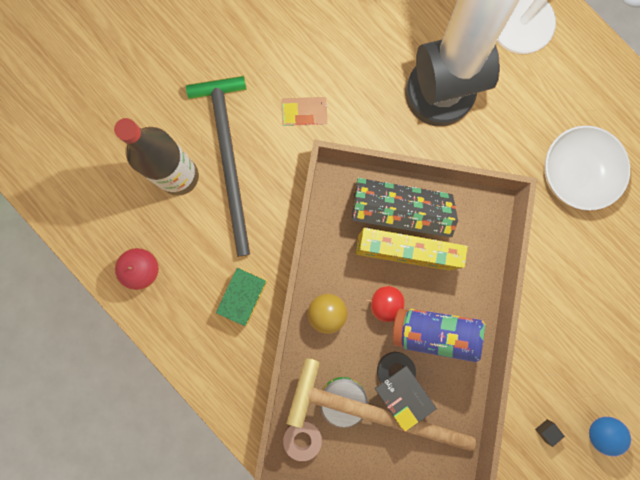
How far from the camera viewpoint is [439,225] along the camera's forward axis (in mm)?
943

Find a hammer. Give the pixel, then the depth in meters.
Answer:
(362, 410), 0.926 meters

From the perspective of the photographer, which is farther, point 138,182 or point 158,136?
point 138,182

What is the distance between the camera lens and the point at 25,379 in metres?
1.794

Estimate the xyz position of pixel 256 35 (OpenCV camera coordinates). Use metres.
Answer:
(-0.122, -0.393, 1.052)

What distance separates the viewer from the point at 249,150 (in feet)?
3.385

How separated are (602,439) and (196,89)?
953mm

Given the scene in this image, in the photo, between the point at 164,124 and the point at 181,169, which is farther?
the point at 164,124

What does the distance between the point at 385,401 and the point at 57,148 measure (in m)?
0.756

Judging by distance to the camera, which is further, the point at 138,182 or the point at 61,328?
the point at 61,328

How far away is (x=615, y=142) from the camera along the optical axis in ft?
3.296

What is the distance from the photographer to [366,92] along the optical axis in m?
1.047

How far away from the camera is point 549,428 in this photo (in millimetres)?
969

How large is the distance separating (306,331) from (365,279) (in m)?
0.145

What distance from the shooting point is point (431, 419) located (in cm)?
99.3

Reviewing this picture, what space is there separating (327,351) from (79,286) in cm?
116.2

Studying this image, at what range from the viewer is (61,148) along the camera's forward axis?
1.024 meters

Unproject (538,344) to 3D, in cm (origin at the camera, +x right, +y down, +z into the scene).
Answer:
(40.4, 19.3, 101.2)
